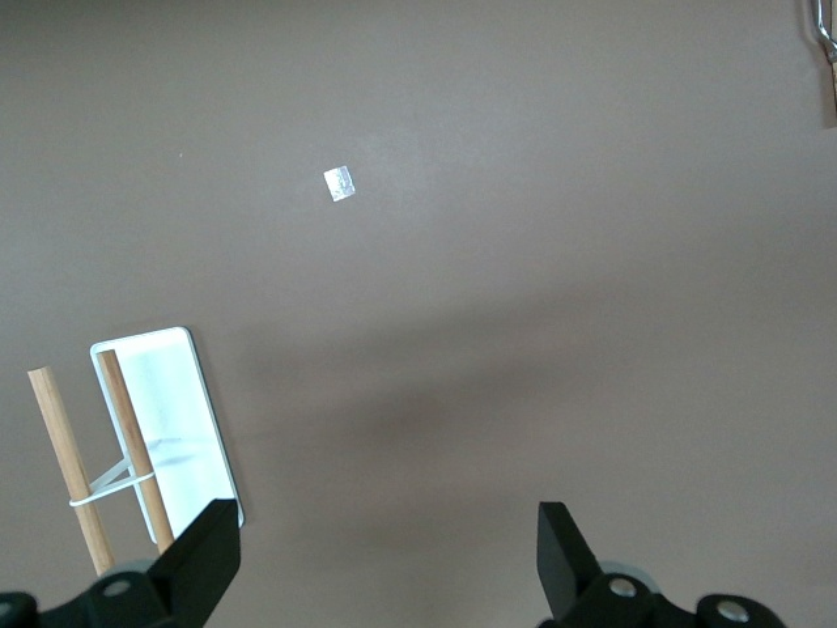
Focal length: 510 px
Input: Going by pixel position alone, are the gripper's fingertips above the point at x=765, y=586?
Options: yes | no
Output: yes
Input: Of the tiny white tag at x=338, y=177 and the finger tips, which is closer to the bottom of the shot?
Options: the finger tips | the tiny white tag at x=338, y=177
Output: the finger tips
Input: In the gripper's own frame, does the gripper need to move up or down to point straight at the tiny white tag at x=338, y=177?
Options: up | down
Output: up
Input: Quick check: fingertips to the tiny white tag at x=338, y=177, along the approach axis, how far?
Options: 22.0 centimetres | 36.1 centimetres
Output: 36.1 centimetres
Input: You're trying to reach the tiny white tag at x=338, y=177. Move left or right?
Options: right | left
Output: left
